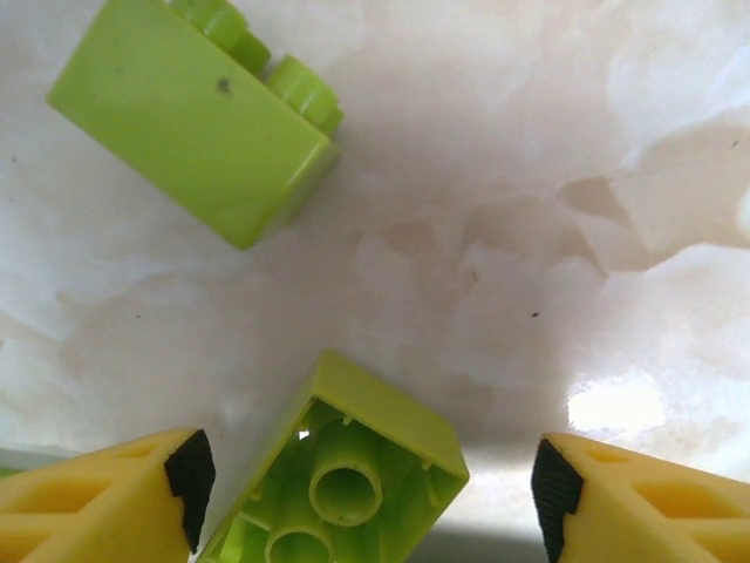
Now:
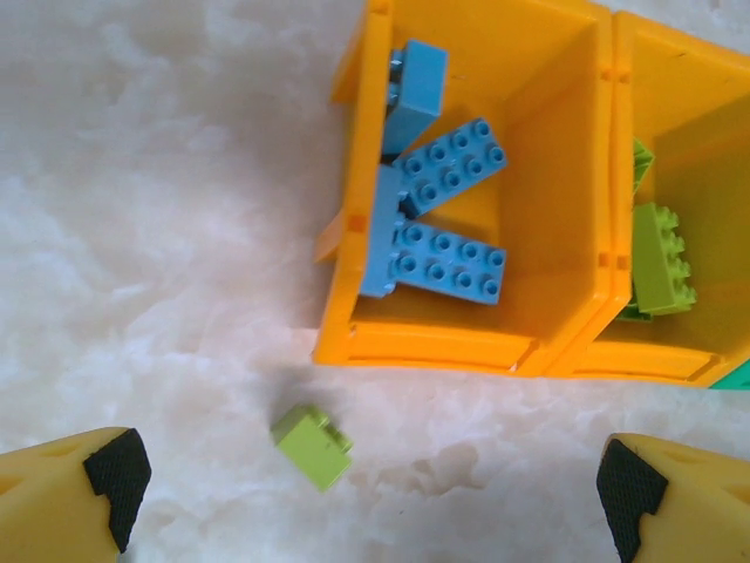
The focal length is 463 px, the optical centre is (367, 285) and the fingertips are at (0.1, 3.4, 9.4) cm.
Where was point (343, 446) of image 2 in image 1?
[293, 96]
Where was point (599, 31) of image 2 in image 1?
out of view
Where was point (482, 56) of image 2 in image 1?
out of view
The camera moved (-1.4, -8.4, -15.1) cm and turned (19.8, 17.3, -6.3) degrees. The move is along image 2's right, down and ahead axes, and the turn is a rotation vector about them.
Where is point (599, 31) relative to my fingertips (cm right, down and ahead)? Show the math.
Match in image 1: out of view, so can't triangulate
Depth by eye ≈ 21.4 cm
Right of the camera ≈ 10.9 cm
Down from the camera ≈ -11.9 cm
Offset = (right, down, depth) - fingertips = (10.9, -11.9, 21.4) - (0.1, 3.4, 9.4) = (10.8, -15.3, 12.0) cm
Between the fingers? no
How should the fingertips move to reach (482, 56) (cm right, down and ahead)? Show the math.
Match in image 1: out of view, so can't triangulate
Depth by eye ≈ 24.7 cm
Right of the camera = (x - centre x) · depth / focal length = (482 - 367) · 24.7 / 463 = 6.1 cm
Down from the camera = (y - centre y) · depth / focal length = (56 - 285) · 24.7 / 463 = -12.2 cm
Offset = (right, down, depth) - fingertips = (6.1, -12.2, 24.7) - (0.1, 3.4, 9.4) = (6.0, -15.6, 15.3) cm
Between the fingers? no
